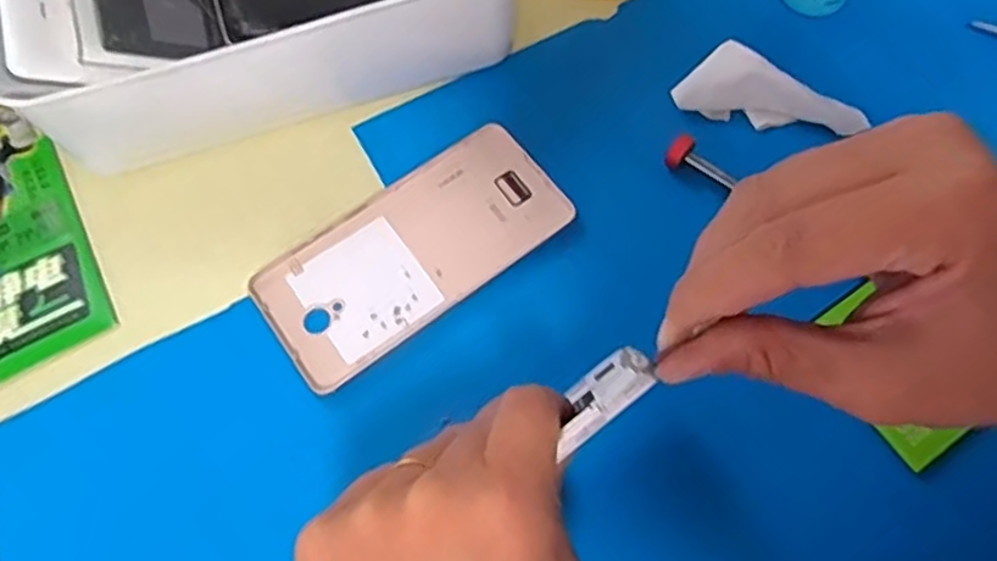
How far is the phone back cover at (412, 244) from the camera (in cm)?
37.7
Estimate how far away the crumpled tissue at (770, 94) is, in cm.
40.3
